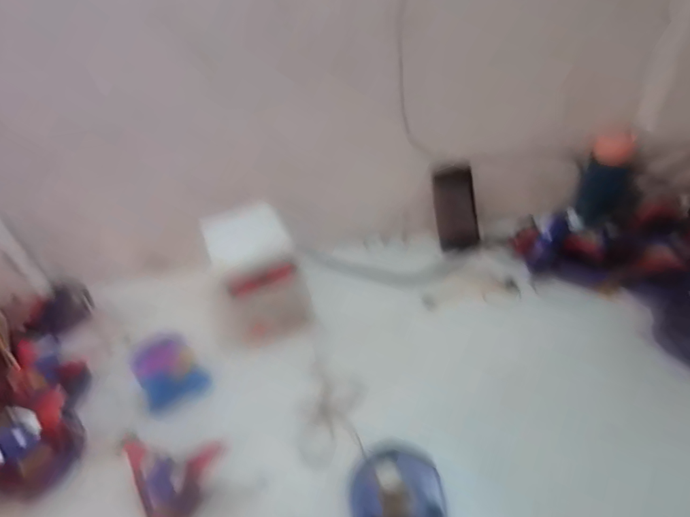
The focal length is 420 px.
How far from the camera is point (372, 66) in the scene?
27.92 inches

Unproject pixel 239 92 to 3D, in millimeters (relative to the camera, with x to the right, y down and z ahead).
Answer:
(-169, -265, 677)

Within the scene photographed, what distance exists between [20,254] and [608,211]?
1.076m

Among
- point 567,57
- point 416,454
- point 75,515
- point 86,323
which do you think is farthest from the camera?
point 86,323

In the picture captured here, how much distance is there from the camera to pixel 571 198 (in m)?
0.822

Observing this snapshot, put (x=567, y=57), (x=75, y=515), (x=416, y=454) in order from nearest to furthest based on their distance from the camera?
(x=416, y=454)
(x=75, y=515)
(x=567, y=57)

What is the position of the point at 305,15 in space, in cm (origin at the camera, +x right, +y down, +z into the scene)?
(-6.2, -37.7, 65.9)

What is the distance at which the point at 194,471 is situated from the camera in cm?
51.9

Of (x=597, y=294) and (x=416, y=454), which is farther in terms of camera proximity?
(x=597, y=294)

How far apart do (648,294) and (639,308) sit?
0.024 meters

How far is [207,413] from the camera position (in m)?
0.638

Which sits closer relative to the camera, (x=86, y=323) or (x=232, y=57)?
(x=232, y=57)

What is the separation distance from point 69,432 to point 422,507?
1.515 feet

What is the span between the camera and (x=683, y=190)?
0.762m

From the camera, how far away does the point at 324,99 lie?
0.724 metres

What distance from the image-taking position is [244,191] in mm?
739

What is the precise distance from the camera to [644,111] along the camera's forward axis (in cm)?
70.0

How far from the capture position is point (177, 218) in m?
0.700

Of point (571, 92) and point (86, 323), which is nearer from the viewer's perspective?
point (571, 92)

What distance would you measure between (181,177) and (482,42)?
530 mm

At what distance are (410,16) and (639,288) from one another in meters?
0.551

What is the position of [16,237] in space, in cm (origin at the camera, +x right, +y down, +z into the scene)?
(-59.0, -3.9, 76.1)

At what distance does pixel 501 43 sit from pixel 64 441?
85.8 cm
